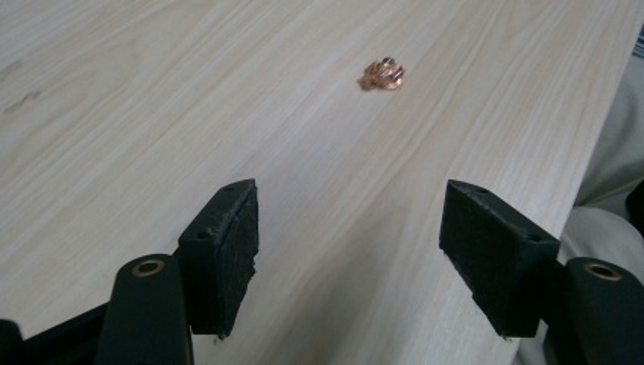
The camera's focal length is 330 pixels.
**Question:** Taking 30cm as the threshold, is the point at (176, 116) beyond it from the camera?
**Answer:** no

**Question:** Say the depth of the point at (435, 99). Roughly is fine.
**Answer:** About 19cm from the camera.

**Question:** Which of the point at (459, 306) and the point at (192, 60) is at the greater distance from the camera?
**Answer:** It would be the point at (192, 60).

**Question:** How much farther into the scene does the point at (550, 130) lie than the point at (360, 345)? Roughly is fine.
**Answer:** Looks like 5cm.

**Question:** At what distance from the camera does the point at (29, 49) appear? Roughly is fine.
**Answer:** It's 19cm away.

**Question:** How far apart, point to point, are the point at (435, 99) and the point at (29, 49)? Roughly is fine.
**Answer:** 23cm

